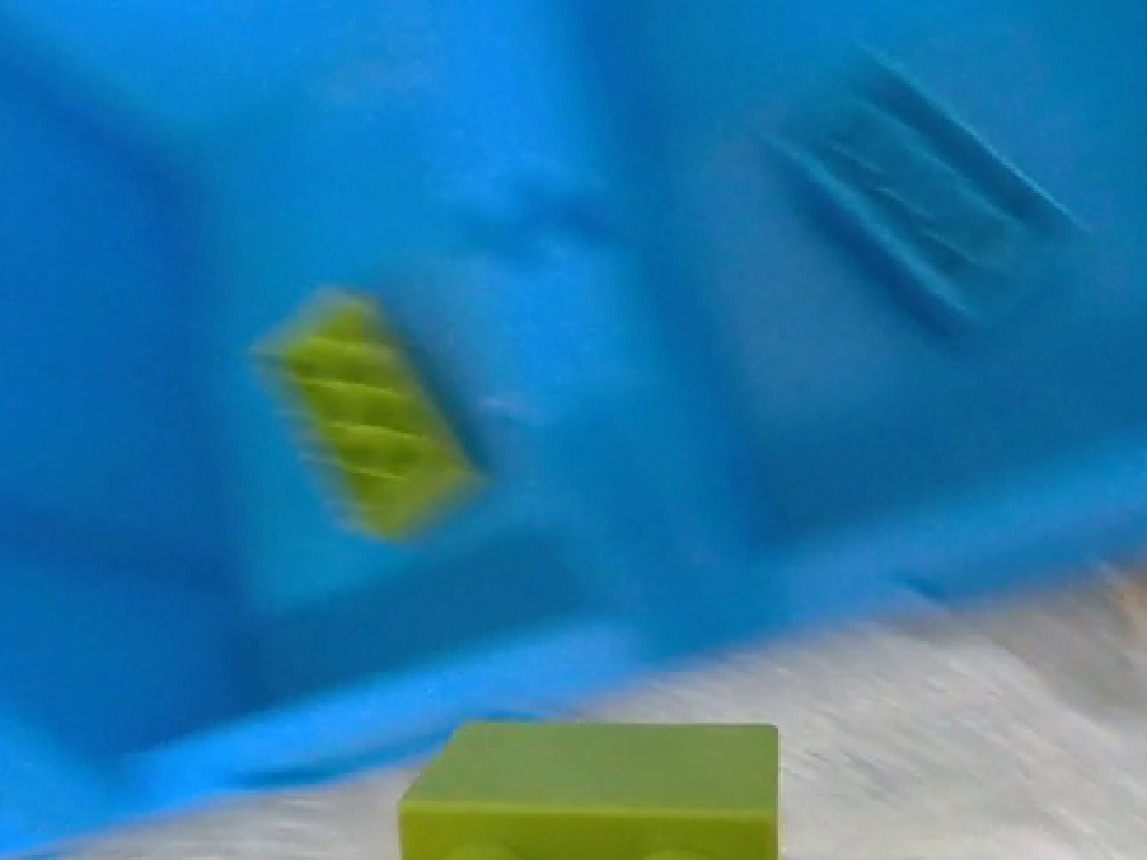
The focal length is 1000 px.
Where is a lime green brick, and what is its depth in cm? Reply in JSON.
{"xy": [367, 416], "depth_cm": 26.6}
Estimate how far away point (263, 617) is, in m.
0.29
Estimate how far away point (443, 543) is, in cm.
27.4
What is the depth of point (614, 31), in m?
0.28
